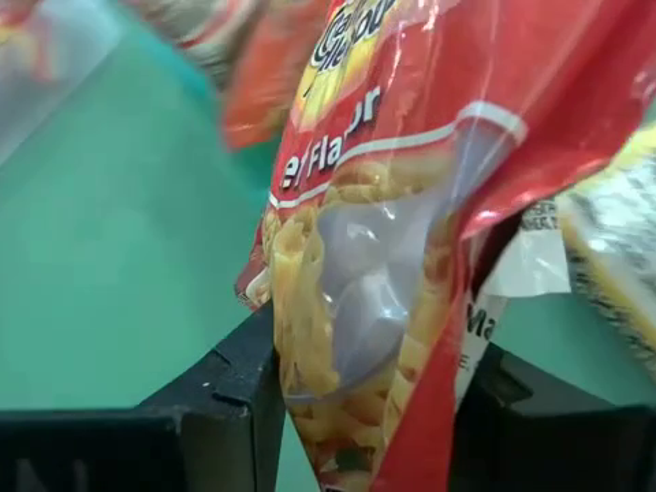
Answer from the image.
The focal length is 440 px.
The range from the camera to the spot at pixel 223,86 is 29 centimetres.
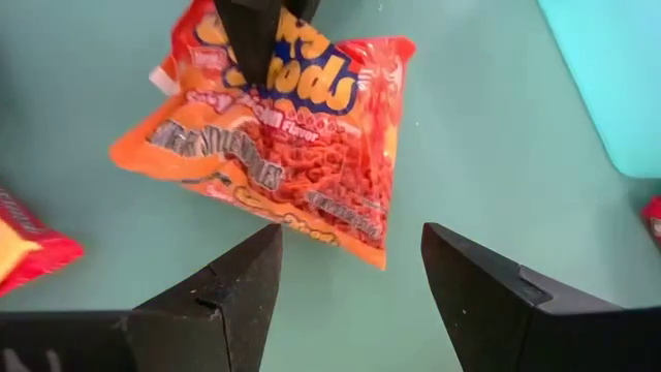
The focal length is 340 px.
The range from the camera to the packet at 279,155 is 12 centimetres.
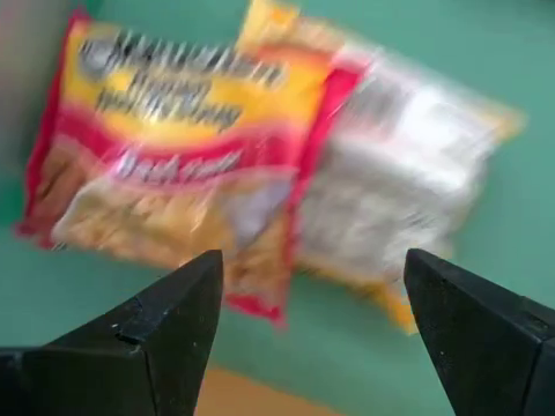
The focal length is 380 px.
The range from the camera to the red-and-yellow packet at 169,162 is 15 centimetres.
